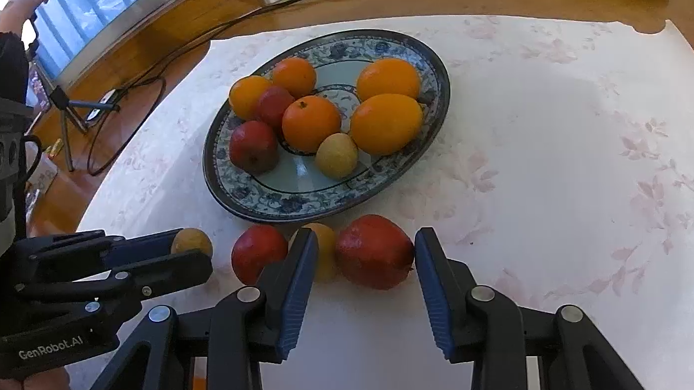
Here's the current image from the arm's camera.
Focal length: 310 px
Who's farther from the camera here, the red fruit at (373, 250) or the orange at (310, 118)? the orange
Judging by the image, how wide do you think the yellow fruit at (385, 123) is? 3.8 cm
From where this photo was taken, how far away is the yellow fruit at (385, 123)? 15.3 cm
How far away does the blue-patterned plate sit from the point where this was shot? 17.4 cm
